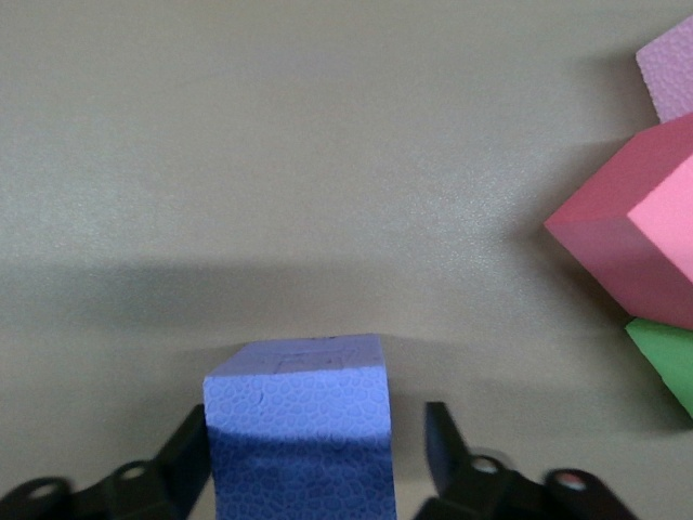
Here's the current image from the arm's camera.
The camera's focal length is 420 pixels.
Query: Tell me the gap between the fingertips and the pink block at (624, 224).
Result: about 12.9 cm
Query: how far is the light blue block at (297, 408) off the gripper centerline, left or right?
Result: left: 0.6 cm
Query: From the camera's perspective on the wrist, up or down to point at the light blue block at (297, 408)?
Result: up
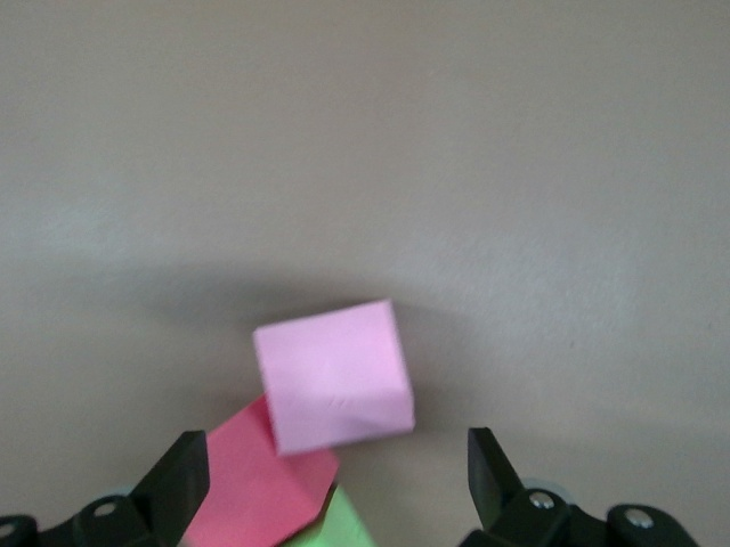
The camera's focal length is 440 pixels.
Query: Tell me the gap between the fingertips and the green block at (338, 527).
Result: about 10.6 cm
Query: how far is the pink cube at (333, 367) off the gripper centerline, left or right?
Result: left: 0.5 cm
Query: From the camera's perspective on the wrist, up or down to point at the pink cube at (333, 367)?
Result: up
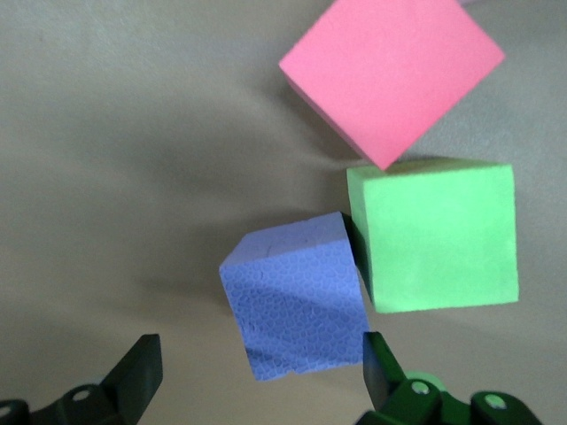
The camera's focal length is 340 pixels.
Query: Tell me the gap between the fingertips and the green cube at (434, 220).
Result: about 9.4 cm
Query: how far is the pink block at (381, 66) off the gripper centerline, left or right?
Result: right: 4.5 cm
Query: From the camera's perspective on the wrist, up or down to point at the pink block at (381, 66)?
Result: up
